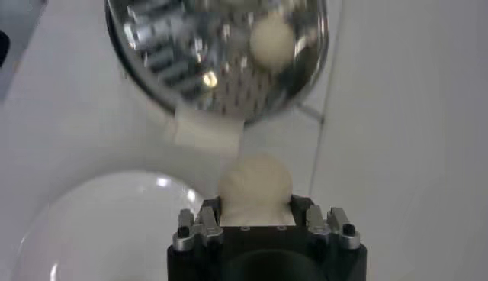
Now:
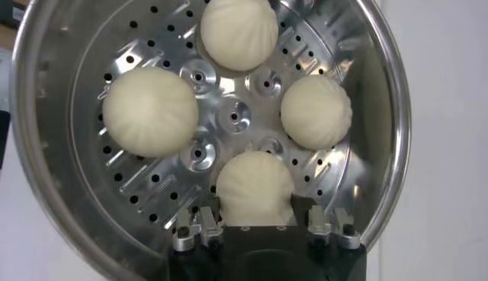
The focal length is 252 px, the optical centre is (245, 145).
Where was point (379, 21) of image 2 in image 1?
out of view
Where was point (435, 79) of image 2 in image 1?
[365, 66]
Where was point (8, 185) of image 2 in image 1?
[31, 54]
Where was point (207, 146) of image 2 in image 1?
[197, 42]
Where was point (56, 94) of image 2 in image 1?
out of view
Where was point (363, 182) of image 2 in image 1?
[294, 87]
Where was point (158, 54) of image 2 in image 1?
out of view
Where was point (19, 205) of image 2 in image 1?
[37, 71]
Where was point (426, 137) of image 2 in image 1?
[353, 106]
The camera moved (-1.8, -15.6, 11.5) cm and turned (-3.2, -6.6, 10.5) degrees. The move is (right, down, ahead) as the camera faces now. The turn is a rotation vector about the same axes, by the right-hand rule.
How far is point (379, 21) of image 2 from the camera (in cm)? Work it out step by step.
In image 1: out of view, so can't triangulate
Depth by eye ~ 23.1 cm
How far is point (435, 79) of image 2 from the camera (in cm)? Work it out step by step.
In image 1: (365, 66)
Lens distortion: small
Corrected for the turn = (365, 66) rotated by (3.2, 6.6, -10.5) degrees = (386, 19)
Parallax in y = 19 - 79 = -60 px
Pixels from centre = 19 - 145 = -126 px
Depth = (focal length * move down - pixels from centre * move ahead) / parallax = (252 * (-15.6) - (-126) * 11.5) / (-60) = (-3931.2 - (-1449)) / (-60) = -2482.2 / (-60) = 41.4 cm
